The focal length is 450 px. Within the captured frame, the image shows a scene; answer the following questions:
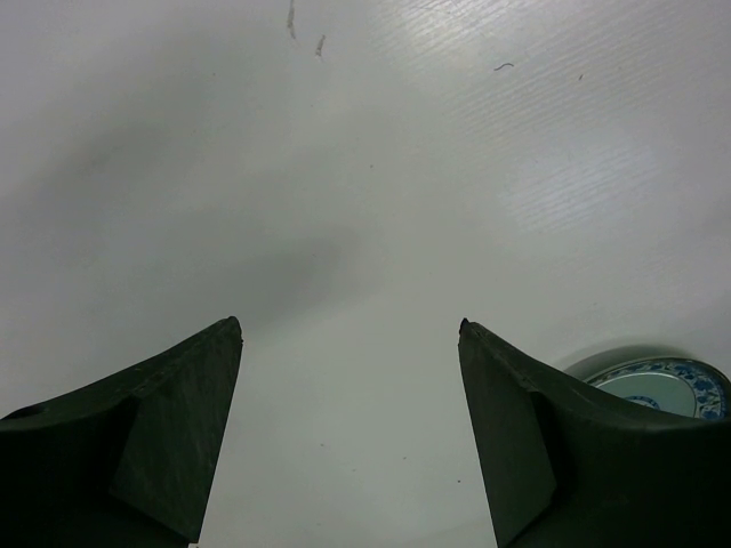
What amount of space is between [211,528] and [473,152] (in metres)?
0.366

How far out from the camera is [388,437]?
33.9cm

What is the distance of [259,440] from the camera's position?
33.2 centimetres

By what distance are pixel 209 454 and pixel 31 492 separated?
0.064m

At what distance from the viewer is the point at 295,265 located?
267 mm

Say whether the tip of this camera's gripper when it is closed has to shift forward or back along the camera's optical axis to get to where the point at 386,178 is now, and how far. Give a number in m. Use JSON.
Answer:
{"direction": "forward", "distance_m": 0.097}

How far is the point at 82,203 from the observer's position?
0.794ft

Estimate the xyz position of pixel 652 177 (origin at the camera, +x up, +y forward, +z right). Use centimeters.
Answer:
(5.5, 25.3, 16.2)

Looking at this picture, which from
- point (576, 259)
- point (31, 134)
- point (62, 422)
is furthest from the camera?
point (576, 259)

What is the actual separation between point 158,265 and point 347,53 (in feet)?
0.523

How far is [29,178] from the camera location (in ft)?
0.768

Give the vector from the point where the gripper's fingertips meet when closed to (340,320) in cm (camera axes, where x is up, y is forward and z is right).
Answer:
(-1.1, 13.8, -1.2)

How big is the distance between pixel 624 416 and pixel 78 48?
0.849 feet

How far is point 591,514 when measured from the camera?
0.066 m

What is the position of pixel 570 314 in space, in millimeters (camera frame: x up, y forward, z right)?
(-26, 295, 133)

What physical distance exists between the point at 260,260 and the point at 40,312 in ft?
0.462

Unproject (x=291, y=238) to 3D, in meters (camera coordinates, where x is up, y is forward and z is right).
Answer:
(0.021, 0.259, -0.045)

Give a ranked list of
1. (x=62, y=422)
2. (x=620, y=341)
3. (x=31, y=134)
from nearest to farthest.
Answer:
(x=62, y=422)
(x=31, y=134)
(x=620, y=341)

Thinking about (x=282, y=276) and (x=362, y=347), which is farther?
(x=362, y=347)

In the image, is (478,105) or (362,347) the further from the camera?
(362,347)

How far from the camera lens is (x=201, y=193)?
243mm

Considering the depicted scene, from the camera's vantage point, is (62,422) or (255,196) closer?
(62,422)

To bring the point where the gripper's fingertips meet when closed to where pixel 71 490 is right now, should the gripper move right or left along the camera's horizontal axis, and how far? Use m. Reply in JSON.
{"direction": "left", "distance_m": 0.037}

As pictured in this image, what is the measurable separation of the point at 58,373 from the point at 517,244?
1.009 feet

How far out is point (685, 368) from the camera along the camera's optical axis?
0.312 m

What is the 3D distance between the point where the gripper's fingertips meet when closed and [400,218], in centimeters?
12.2

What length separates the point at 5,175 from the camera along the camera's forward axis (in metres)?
0.233
